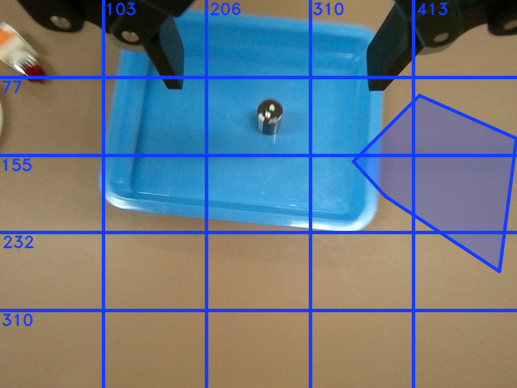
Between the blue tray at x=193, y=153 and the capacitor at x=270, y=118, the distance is 11.4 centimetres.
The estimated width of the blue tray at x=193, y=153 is 33.4 centimetres.
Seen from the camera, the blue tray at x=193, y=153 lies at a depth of 40.8 centimetres.
